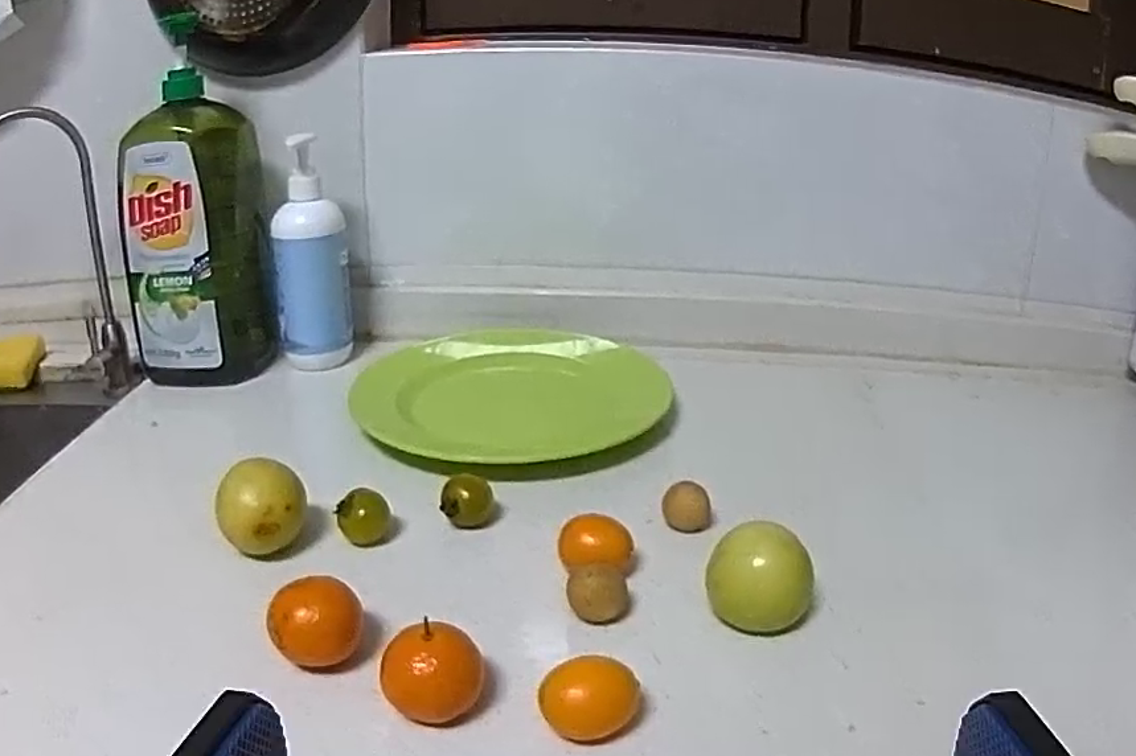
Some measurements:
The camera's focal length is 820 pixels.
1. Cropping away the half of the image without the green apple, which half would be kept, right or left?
Right
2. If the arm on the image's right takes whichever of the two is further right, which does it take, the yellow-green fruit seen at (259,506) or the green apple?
The green apple
